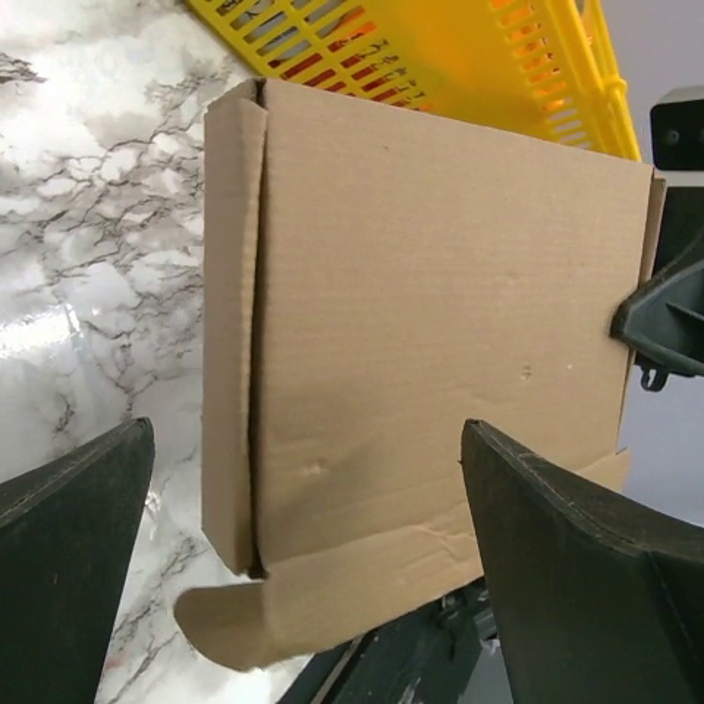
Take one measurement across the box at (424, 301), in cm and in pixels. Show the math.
True span ≈ 15.7 cm
Edge pixels: (406, 612), (435, 118)
Span in pixels = sqrt((435 - 406)^2 + (612 - 118)^2) = 495 px
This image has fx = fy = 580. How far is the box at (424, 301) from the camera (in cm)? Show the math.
Distance = focal length * true span / span in pixels = 580 * 15.7 / 495 = 18.4 cm
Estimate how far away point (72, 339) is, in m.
0.283
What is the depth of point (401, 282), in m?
0.169
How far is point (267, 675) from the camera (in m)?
0.338
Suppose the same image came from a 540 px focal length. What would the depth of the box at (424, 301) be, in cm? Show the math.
Distance = focal length * true span / span in pixels = 540 * 15.7 / 495 = 17.1 cm
